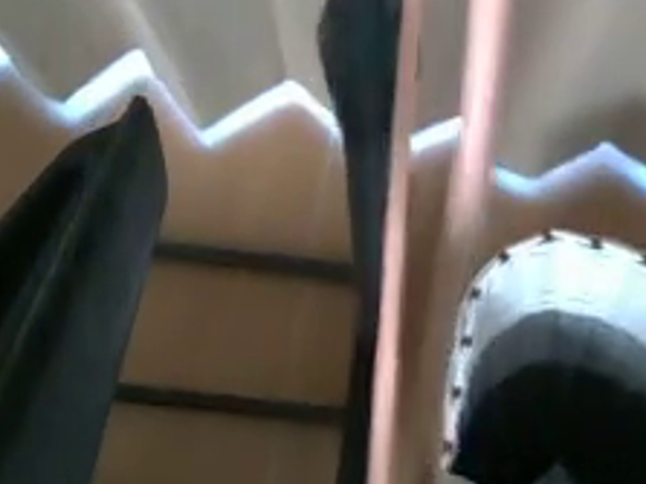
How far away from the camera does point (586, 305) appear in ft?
2.455

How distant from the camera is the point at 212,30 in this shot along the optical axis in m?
0.904

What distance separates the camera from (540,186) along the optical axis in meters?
1.062

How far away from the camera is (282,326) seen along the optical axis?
102.8 cm

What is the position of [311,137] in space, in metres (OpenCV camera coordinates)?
(-0.010, -0.117, 1.064)

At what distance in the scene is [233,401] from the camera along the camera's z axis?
1016mm

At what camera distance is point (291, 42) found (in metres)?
0.965

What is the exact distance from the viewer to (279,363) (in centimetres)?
102.3

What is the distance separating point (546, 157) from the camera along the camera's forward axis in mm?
1052

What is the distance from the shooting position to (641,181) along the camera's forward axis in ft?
3.508

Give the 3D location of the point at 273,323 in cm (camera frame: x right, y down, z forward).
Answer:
(-4.9, 8.5, 103.0)

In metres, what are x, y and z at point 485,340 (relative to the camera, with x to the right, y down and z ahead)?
(0.128, 0.077, 0.737)
